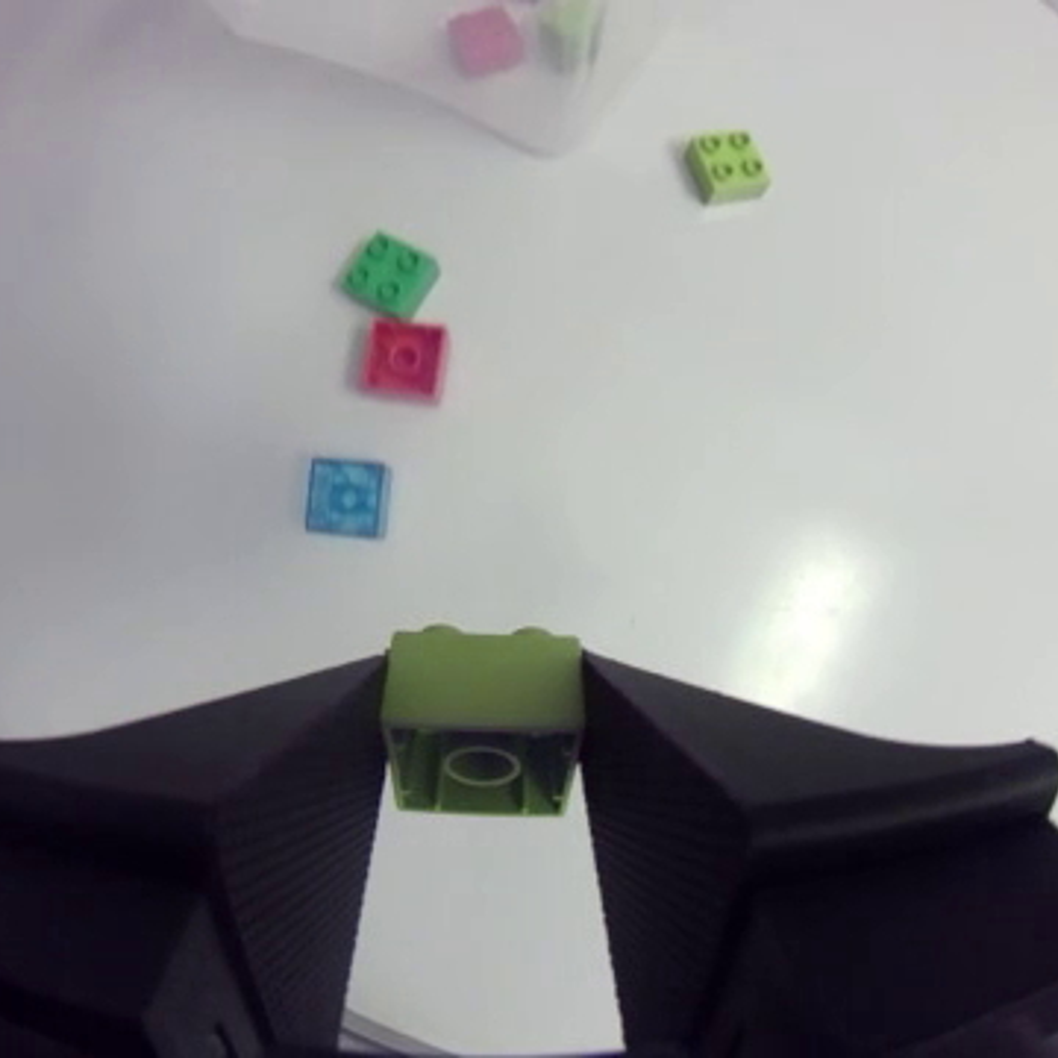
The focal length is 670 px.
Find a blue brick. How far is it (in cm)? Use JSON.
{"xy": [345, 483], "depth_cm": 27.3}
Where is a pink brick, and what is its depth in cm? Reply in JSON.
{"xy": [489, 42], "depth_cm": 21.8}
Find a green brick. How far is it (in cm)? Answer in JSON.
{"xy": [389, 277], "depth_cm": 28.0}
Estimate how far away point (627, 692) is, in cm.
7.7
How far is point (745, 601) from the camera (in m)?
0.285
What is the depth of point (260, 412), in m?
0.300
